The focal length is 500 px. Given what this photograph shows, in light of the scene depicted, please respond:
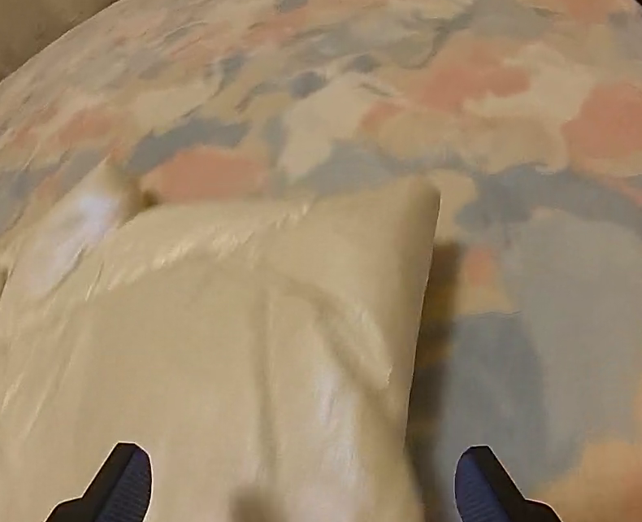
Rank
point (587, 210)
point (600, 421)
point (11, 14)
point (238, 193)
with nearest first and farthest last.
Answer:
point (600, 421) → point (587, 210) → point (238, 193) → point (11, 14)

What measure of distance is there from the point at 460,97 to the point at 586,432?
0.922 feet

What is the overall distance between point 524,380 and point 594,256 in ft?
0.297

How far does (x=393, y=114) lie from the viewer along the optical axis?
0.402 m

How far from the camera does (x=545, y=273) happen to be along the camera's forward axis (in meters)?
0.273

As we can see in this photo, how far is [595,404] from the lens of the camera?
21.6cm

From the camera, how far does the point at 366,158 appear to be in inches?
15.02

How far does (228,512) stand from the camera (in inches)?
7.27

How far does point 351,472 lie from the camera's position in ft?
0.590

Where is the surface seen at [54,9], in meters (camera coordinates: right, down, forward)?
(-0.800, -0.807, 1.264)

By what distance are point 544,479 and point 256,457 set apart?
0.438 ft

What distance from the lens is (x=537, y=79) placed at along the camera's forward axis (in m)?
0.374

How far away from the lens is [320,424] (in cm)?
19.3

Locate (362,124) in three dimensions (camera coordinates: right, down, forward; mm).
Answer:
(35, -113, 407)

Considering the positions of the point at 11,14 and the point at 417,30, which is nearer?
the point at 417,30

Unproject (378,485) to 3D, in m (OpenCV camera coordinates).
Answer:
(0.022, 0.084, 0.176)

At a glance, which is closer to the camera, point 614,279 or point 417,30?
point 614,279

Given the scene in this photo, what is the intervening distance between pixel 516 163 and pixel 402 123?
0.102 meters

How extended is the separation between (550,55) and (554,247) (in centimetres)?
21.2

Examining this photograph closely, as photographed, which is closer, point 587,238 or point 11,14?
point 587,238

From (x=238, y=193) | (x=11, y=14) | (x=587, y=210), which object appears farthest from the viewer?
(x=11, y=14)

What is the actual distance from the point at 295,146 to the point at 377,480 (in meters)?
0.308

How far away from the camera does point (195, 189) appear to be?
0.437 meters
